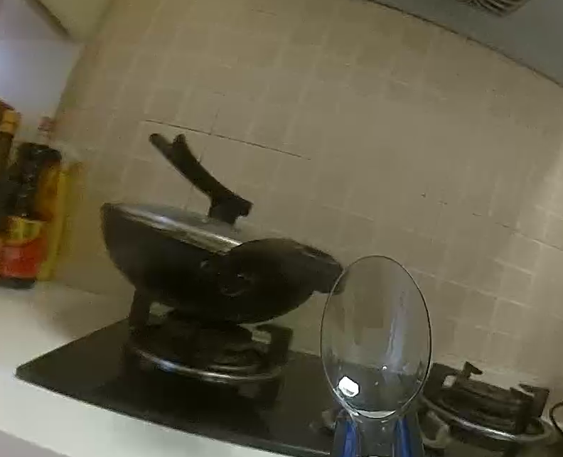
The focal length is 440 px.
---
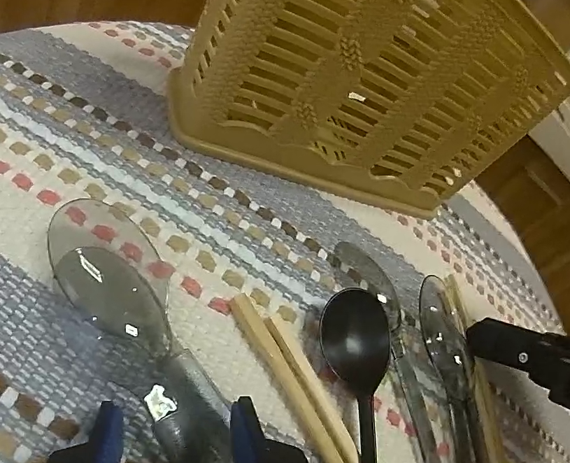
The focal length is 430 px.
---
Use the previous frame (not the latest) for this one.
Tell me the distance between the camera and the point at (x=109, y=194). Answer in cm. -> 85.0cm
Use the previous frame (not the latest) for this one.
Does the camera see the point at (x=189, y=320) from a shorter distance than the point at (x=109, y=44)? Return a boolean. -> true
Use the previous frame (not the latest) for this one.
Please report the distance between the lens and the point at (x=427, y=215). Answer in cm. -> 85.3cm
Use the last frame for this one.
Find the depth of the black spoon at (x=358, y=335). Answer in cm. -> 16.7cm
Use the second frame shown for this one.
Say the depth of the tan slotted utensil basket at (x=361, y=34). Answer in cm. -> 16.1cm
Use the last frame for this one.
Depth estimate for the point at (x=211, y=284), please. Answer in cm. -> 16.1cm
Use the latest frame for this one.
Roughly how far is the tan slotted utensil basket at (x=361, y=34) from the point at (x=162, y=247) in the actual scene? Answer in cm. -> 11.8cm
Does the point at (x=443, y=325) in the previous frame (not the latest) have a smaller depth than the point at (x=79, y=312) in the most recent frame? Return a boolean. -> false
